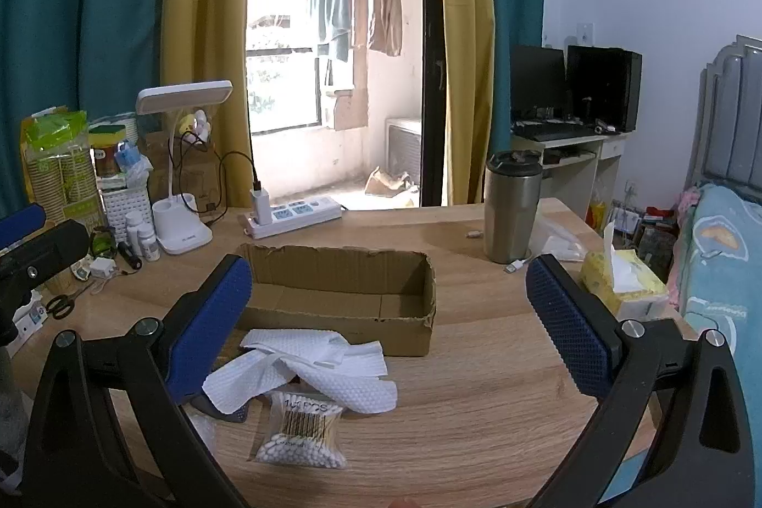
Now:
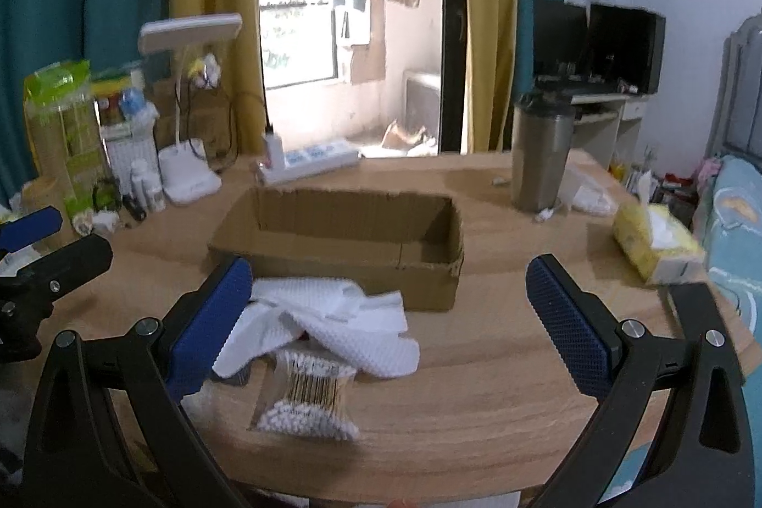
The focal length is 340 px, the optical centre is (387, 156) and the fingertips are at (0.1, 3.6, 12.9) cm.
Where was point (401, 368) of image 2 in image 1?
[381, 406]
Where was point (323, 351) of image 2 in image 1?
[313, 392]
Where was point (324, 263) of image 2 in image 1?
[311, 316]
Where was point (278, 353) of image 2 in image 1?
[273, 394]
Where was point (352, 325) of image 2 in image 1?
[337, 371]
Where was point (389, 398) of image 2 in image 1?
[372, 432]
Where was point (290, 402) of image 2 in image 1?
[285, 436]
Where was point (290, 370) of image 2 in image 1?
[285, 409]
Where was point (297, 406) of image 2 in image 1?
[291, 438]
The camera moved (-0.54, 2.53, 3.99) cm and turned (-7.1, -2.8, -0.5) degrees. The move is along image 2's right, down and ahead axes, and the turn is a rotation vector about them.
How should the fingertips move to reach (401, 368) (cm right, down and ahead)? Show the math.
Same point in image 1: (381, 406)
Lens distortion: too large to triangulate
Estimated depth ≈ 22.3 cm
Right of the camera ≈ 1.0 cm
Down from the camera ≈ 16.1 cm
Offset = (right, down, depth) − fingertips = (1.0, 16.1, 22.3) − (0.1, 3.6, 12.9) = (0.9, 12.5, 9.4) cm
Would closing now pinch that exact spot? no
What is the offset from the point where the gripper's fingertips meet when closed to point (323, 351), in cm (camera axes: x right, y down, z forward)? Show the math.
Same point in image 1: (313, 392)
Lens distortion: too large to triangulate
Estimated depth ≈ 24.7 cm
Right of the camera ≈ -5.4 cm
Down from the camera ≈ 16.2 cm
Offset = (right, down, depth) − fingertips = (-5.4, 16.2, 24.7) − (0.1, 3.6, 12.9) = (-5.5, 12.6, 11.8) cm
Would closing now pinch that exact spot? no
